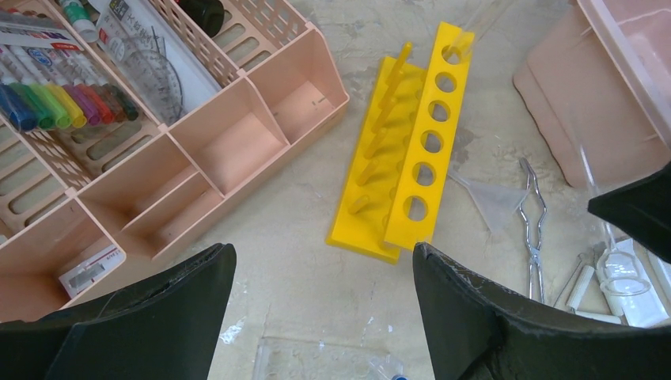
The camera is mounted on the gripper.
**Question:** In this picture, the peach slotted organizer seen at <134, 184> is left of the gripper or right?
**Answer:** left

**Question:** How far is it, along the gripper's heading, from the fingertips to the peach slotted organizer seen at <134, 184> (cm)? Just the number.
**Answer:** 12.2

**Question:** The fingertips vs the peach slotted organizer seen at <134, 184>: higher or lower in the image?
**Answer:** lower

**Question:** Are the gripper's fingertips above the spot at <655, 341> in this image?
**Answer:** yes

